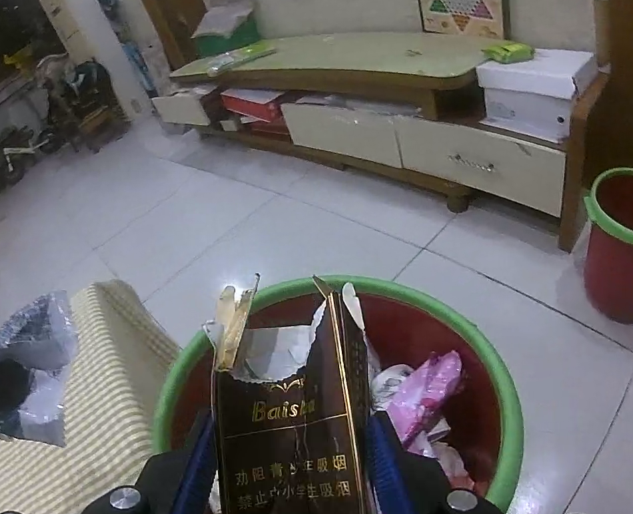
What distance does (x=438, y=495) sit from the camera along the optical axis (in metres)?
0.075

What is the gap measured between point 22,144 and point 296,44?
146.16 inches

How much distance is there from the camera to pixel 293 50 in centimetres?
137.3

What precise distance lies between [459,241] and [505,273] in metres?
0.158

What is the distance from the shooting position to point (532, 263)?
2.907ft

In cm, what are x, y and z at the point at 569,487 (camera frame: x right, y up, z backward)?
(43.5, -36.1, -50.8)

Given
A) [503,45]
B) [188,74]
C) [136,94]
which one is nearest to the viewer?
[503,45]

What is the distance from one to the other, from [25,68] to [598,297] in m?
4.841

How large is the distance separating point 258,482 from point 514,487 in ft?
0.512

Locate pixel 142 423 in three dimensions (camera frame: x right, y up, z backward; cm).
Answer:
(-14.8, -13.8, -30.6)

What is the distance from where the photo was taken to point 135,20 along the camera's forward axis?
7.944ft

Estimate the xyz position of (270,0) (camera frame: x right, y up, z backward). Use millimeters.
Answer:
(-179, 1146, -1547)

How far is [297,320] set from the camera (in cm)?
33.5

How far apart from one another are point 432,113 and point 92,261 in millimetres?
1347

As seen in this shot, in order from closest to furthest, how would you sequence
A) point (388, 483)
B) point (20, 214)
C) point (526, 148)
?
point (388, 483), point (526, 148), point (20, 214)

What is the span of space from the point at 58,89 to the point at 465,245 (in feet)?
10.005

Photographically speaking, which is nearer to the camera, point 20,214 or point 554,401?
point 554,401

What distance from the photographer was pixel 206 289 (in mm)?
1135

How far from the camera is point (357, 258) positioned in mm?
1053

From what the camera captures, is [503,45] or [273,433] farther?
[503,45]

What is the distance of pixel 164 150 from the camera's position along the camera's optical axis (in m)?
2.170

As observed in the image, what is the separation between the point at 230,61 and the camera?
1.428 m

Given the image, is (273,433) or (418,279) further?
(418,279)
